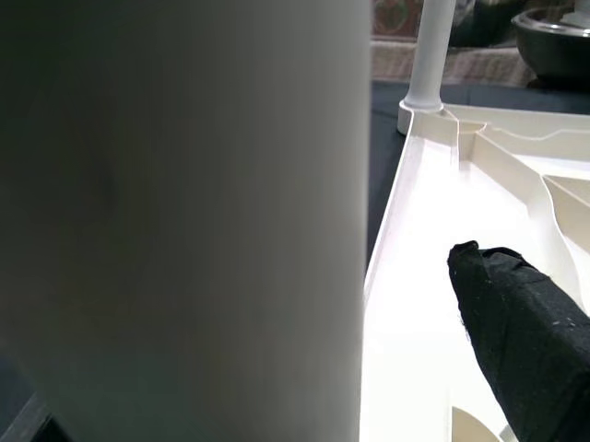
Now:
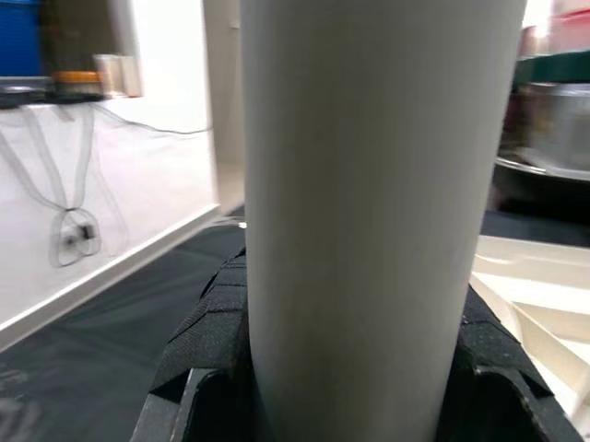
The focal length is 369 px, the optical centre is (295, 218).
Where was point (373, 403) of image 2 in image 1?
out of view
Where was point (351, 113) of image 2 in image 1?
out of view
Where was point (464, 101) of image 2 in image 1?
out of view
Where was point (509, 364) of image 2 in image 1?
on the gripper
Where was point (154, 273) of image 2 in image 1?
hidden
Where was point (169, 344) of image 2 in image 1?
on the gripper
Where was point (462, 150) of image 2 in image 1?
out of view
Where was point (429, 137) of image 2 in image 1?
out of view
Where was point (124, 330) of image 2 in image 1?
hidden
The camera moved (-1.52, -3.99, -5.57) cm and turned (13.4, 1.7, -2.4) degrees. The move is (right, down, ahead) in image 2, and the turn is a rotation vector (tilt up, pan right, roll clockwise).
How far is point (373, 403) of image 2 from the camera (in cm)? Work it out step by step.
Same point in image 1: out of view, so can't triangulate
Estimated depth ≈ 5.7 cm
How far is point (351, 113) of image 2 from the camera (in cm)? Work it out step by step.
Same point in image 1: out of view, so can't triangulate
Estimated depth ≈ 4.8 cm
